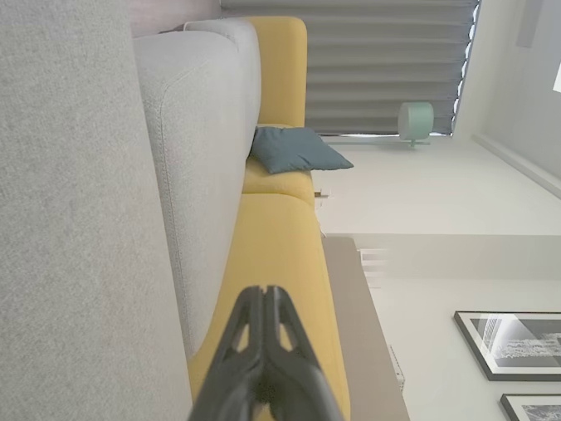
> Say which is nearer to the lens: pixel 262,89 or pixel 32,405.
pixel 32,405
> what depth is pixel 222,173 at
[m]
0.95 metres
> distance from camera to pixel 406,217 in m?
2.36 metres
